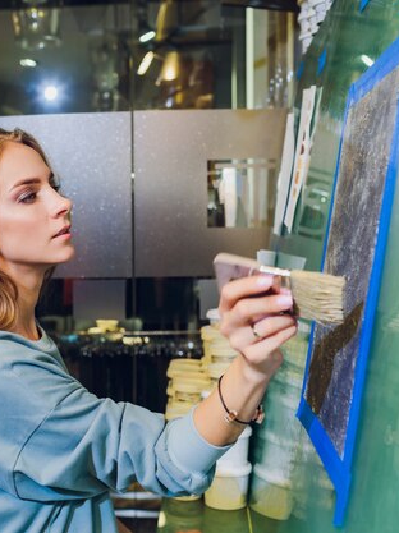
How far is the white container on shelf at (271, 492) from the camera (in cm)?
156.7
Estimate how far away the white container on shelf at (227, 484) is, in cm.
179.9
